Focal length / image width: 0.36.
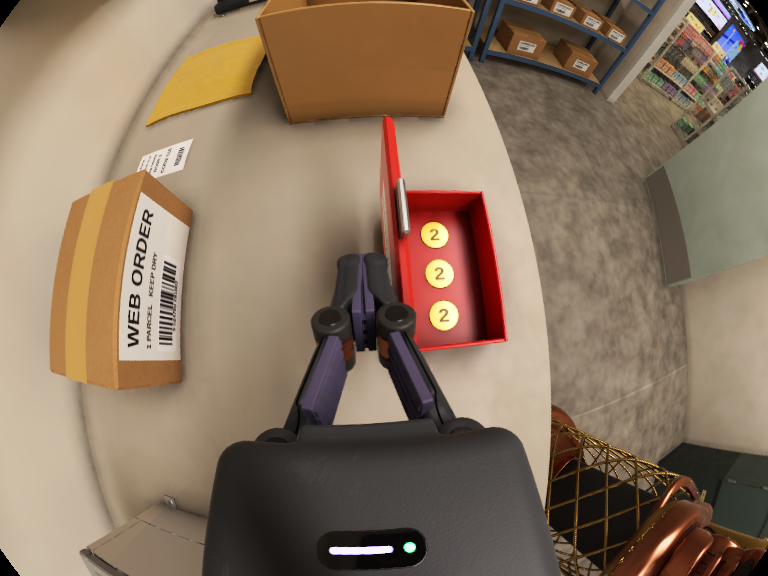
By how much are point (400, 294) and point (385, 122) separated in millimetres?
104

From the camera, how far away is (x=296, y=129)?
301 mm

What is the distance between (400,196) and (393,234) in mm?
19

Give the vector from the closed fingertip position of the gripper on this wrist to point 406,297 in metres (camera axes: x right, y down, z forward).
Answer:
(0.020, 0.004, -0.011)

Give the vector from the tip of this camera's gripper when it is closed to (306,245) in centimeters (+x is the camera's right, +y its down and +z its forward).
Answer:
(-6.7, -4.3, 13.4)

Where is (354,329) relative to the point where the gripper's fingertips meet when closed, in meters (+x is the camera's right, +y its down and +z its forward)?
(-0.002, 0.016, -0.026)

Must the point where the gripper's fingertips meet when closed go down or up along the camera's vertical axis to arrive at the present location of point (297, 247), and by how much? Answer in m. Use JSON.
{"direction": "up", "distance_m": 0.041}

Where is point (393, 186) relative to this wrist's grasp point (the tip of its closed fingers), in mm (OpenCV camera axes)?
(15, -52, 1)

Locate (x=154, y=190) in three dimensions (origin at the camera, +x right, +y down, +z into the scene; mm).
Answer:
(-225, -95, 197)

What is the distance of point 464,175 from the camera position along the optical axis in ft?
0.96

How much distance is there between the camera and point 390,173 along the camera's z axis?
13.9 centimetres

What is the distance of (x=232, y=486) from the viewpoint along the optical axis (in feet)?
0.13

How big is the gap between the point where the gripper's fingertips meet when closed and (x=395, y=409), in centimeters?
15.4

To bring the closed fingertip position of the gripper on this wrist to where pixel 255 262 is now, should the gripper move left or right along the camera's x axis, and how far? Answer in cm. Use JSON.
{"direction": "left", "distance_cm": 12.1}

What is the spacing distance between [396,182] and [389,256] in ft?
0.15

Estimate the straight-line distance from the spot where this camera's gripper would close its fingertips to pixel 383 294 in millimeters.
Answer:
26

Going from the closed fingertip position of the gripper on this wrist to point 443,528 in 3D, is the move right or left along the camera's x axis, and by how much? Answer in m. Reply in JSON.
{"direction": "right", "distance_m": 0.020}

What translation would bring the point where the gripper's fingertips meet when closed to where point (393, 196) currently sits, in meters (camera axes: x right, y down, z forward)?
(0.015, -0.046, 0.000)

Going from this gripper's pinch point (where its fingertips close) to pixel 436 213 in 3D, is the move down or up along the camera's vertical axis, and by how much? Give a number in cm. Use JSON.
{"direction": "up", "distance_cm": 7.7}

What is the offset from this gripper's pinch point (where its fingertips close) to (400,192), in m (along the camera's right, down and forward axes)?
(0.018, -0.045, -0.011)
